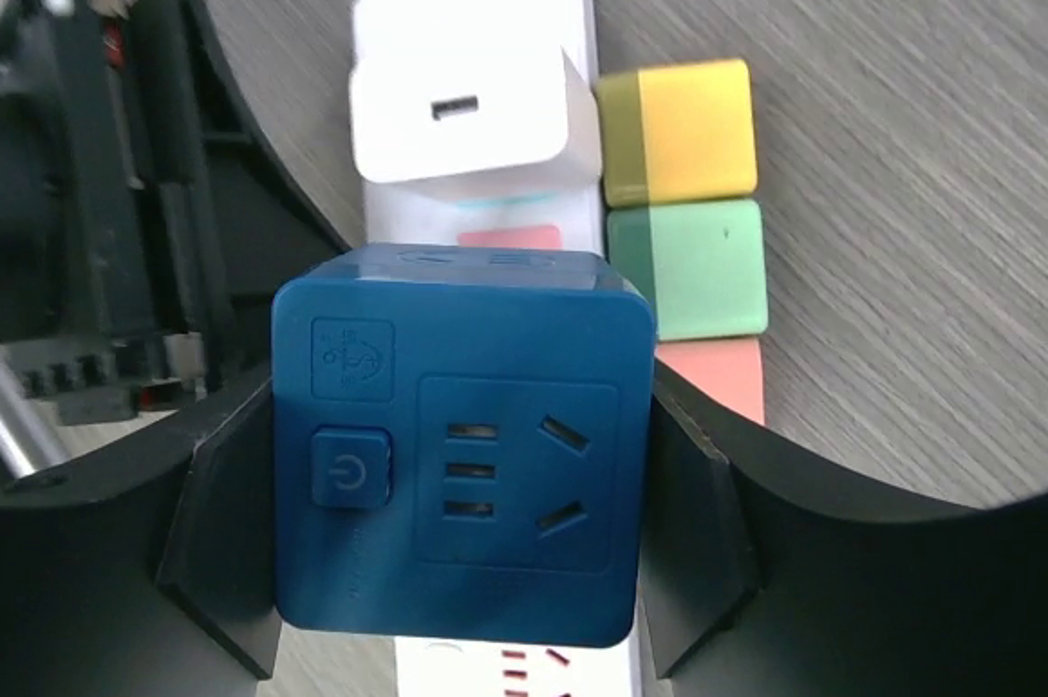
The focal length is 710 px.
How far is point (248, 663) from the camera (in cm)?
10.3
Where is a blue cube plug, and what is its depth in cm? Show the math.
Location: (463, 389)
Edges: (275, 431), (643, 453)
Span in pixels = √((643 - 275)² + (453 - 431)²) = 369 px
Physical span ≈ 5.8 cm
Distance = focal length × physical span / span in pixels = 710 × 5.8 / 369 = 11.2 cm
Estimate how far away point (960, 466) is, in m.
0.21
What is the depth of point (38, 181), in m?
0.14
